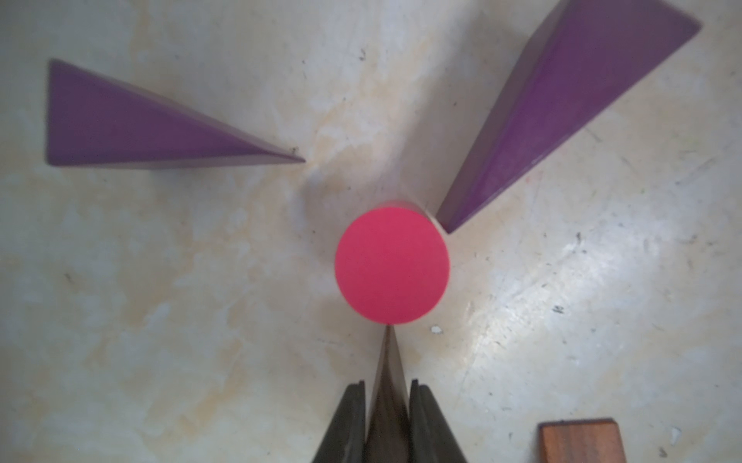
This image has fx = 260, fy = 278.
The straight-line distance between the gripper tips and the upright pink cylinder at (x=392, y=262) is 2 in.
